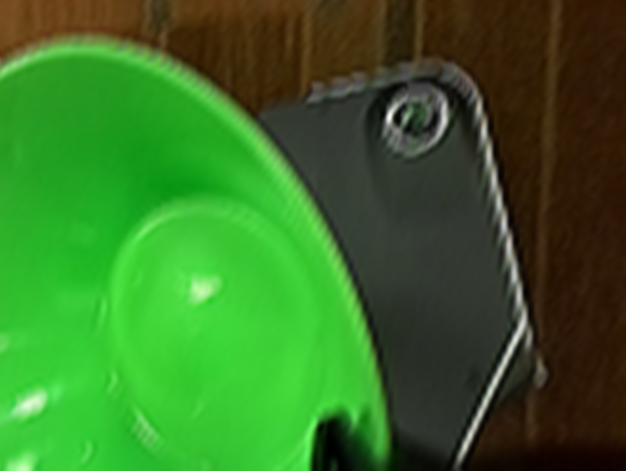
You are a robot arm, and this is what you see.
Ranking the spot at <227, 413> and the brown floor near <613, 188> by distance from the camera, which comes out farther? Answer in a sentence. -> That would be the brown floor near <613, 188>.
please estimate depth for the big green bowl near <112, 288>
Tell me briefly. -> Close to 17.7 centimeters.
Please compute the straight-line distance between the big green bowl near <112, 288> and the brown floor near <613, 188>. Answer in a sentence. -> They're about 66.3 centimeters apart.
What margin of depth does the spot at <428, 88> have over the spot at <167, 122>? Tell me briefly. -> 32.7 centimeters behind.
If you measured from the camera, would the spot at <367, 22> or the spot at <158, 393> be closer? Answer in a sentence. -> I'd say the spot at <158, 393>.
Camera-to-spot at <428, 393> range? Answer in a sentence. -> I'd say 44.7 centimeters.
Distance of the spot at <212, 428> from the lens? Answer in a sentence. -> That's 16.2 centimeters.
